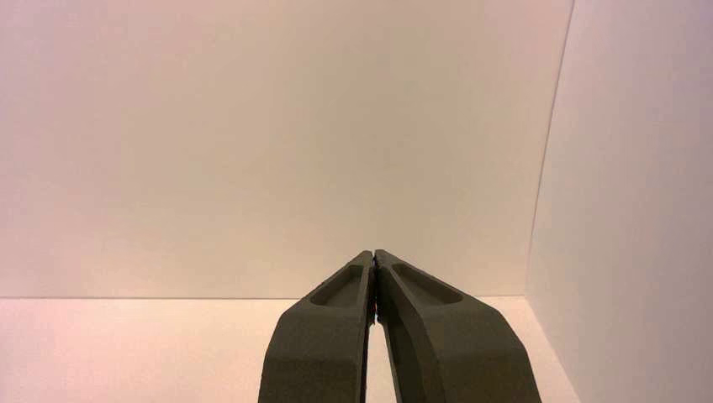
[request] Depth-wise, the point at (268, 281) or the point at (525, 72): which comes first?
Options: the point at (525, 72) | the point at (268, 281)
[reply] the point at (525, 72)
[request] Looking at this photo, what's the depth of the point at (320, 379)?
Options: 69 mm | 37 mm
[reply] 69 mm
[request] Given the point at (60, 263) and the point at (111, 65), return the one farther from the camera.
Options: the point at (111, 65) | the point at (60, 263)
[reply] the point at (60, 263)
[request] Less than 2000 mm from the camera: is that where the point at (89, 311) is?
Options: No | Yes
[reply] Yes
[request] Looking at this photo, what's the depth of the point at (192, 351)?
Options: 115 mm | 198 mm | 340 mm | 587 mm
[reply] 587 mm
